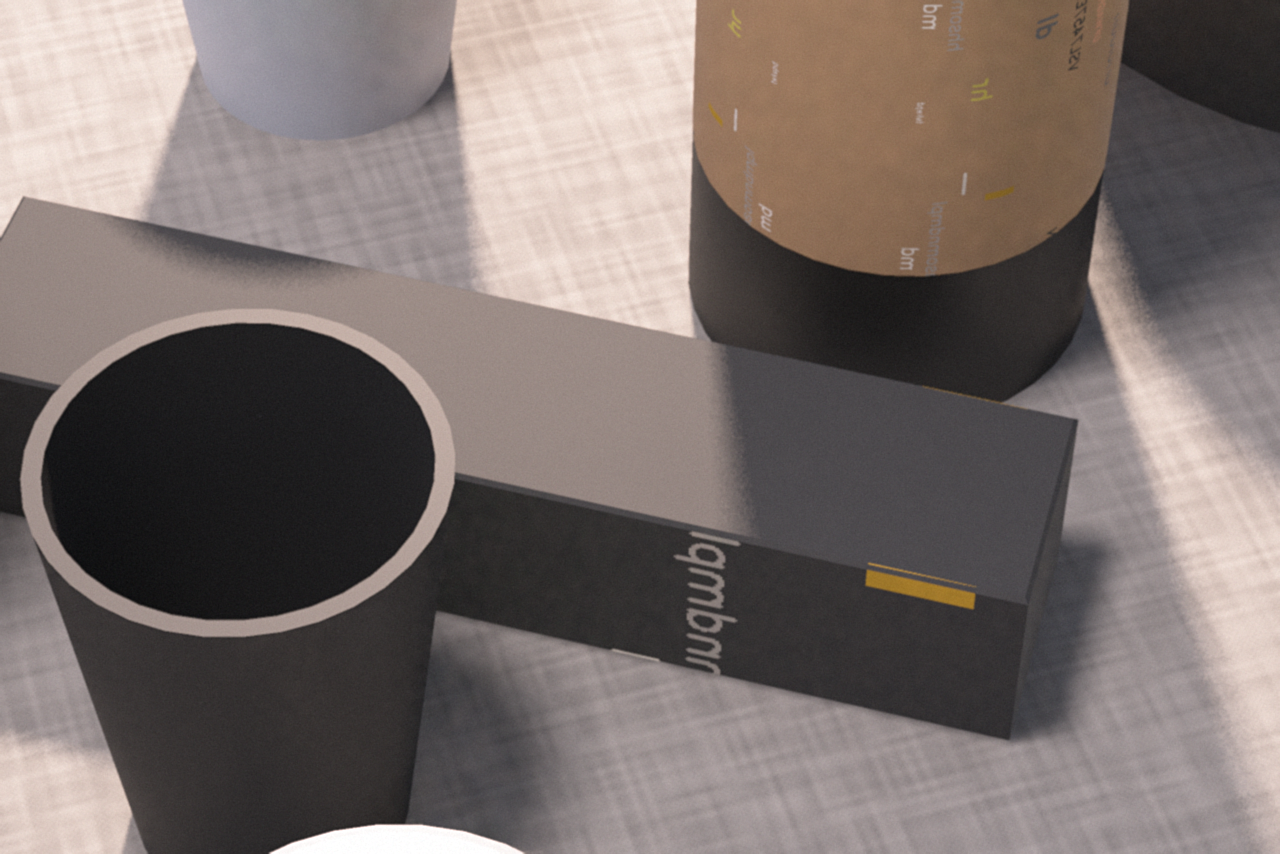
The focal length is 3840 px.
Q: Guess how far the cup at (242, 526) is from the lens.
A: 0.634 m
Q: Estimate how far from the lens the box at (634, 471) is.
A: 0.649 m
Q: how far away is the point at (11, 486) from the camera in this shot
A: 0.684 m
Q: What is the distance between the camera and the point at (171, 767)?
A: 0.600 m
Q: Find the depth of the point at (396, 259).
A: 0.735 m
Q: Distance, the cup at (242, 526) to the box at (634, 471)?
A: 0.067 m
